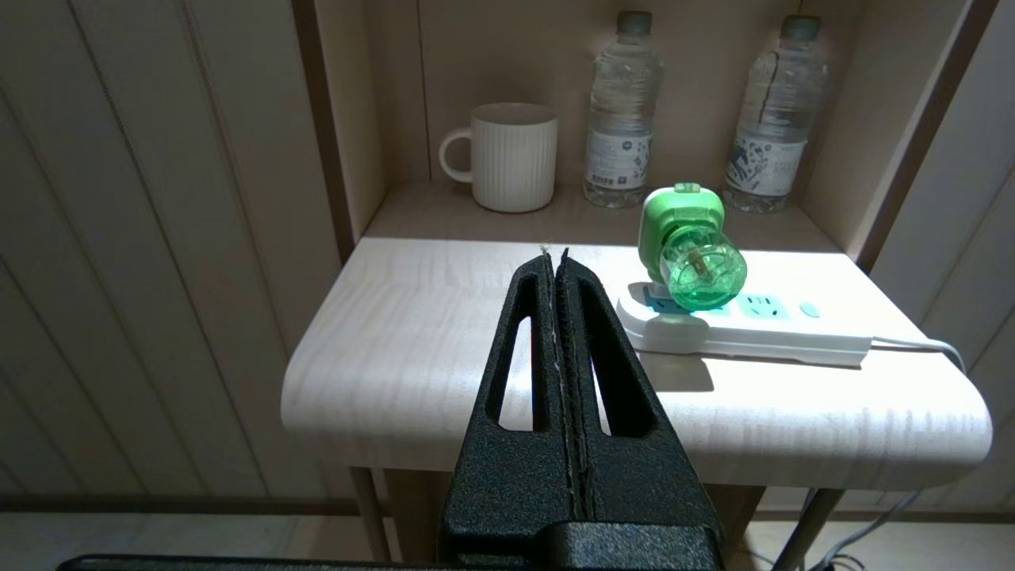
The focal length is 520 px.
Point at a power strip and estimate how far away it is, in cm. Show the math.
Pixel: (770, 326)
Endpoints: (741, 356), (746, 292)
Apparent size = √((746 - 741)² + (356 - 292)²) = 64 px
True size ≈ 4.6 cm
Depth = focal length × true size / apparent size = 520 × 4.6 / 64 = 37.4 cm
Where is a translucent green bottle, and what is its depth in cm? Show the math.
Pixel: (688, 254)
Endpoints: (644, 265), (723, 234)
Apparent size = √((723 - 644)² + (265 - 234)²) = 85 px
True size ≈ 5.2 cm
Depth = focal length × true size / apparent size = 520 × 5.2 / 85 = 31.8 cm
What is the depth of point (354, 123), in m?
0.473
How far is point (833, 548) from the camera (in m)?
0.974
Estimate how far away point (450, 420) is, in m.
0.336
